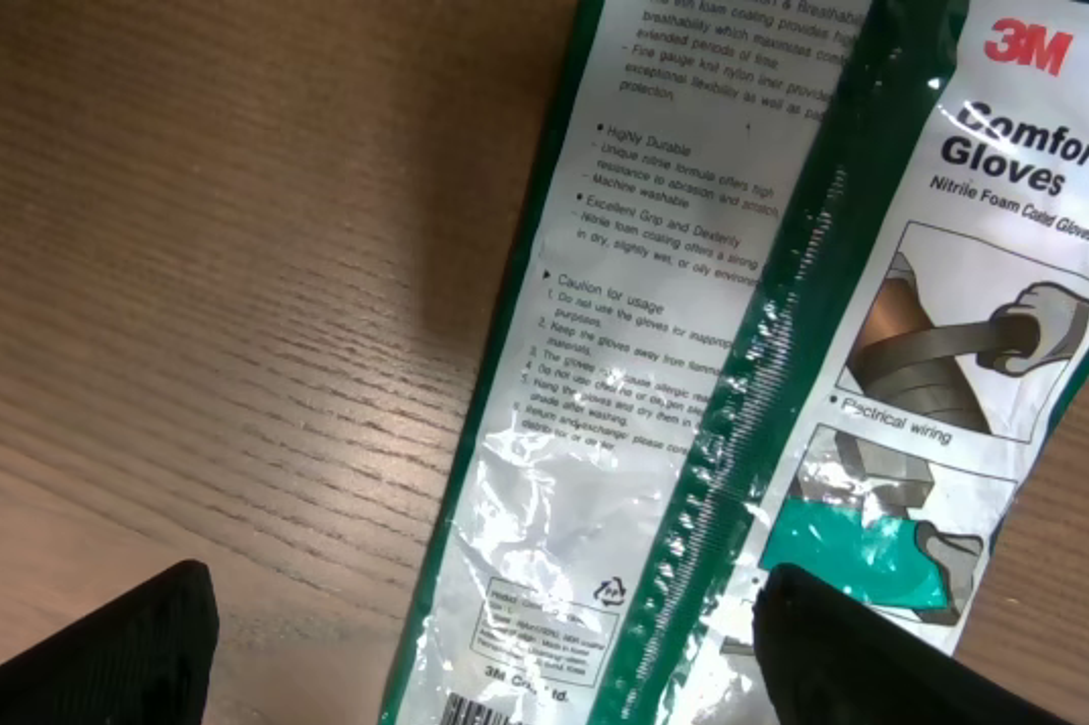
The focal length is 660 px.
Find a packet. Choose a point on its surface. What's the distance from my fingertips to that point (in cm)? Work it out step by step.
Where the fingertips would meet: pixel (474, 600), depth ≈ 9.5 cm
Packet: pixel (785, 372), depth ≈ 15.3 cm
Forward = object depth - fingertip depth = 15.3 - 9.5 = 5.8 cm
Right of the fingertips ≈ 7.2 cm
Down from the fingertips ≈ -3.2 cm
Distance = √(forward² + right² + down²) = √(5.8² + 7.2² + (-3.2)²) = 9.8 cm
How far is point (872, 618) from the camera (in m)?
0.074
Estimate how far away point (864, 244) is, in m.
0.146
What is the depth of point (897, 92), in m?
0.140
